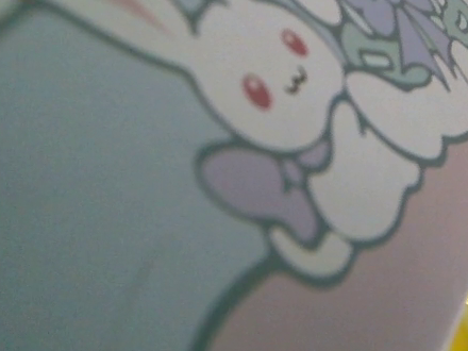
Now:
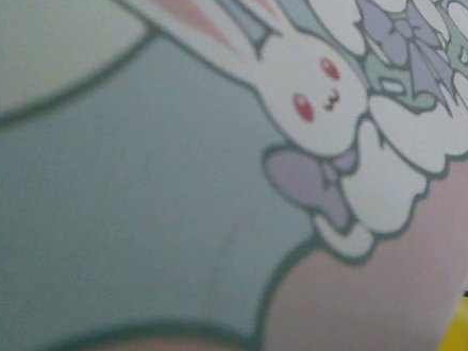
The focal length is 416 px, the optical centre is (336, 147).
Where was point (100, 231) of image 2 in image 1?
out of view
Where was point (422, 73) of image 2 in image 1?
moved
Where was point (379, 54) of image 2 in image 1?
moved
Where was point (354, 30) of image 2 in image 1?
moved
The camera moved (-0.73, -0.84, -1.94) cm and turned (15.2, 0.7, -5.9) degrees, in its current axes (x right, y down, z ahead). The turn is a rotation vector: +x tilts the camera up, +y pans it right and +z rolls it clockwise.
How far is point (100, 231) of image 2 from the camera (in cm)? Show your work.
In image 1: out of view, so can't triangulate
Estimated depth ≈ 4.2 cm
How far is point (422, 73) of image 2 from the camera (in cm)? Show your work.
In image 1: it moved, so can't triangulate
Estimated depth ≈ 8.1 cm
